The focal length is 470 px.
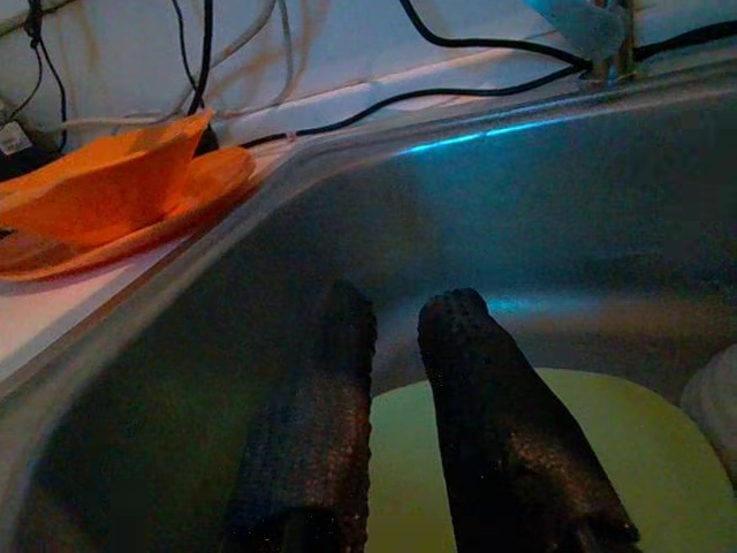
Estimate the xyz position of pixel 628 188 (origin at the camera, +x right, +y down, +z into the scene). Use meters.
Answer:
(0.189, -0.057, 0.331)

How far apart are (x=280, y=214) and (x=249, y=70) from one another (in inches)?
9.55

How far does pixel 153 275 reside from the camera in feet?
0.95

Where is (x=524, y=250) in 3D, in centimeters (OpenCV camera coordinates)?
(13.1, -1.4, 38.4)

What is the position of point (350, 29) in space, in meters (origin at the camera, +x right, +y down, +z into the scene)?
(-0.019, -0.233, 0.447)

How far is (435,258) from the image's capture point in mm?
410

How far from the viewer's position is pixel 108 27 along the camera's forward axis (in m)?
0.52

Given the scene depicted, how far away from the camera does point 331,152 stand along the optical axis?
0.42 meters

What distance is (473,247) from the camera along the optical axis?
399mm

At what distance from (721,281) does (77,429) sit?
418 mm

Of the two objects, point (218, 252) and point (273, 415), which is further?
point (218, 252)

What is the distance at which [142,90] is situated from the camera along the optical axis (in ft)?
1.80

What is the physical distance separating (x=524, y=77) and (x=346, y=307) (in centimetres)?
38.1

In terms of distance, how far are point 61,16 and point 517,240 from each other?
58.7 cm

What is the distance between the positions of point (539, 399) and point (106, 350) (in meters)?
0.23

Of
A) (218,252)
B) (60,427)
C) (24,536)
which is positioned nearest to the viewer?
(24,536)

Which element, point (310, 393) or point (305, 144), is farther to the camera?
point (305, 144)

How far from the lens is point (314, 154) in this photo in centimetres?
42.1

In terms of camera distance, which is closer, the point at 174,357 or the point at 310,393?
the point at 310,393

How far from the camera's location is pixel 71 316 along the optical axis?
25.7 cm

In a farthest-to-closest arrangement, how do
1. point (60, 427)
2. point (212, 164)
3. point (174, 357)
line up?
point (212, 164)
point (174, 357)
point (60, 427)

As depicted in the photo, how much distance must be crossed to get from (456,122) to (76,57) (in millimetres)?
495

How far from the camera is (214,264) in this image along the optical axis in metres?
0.29
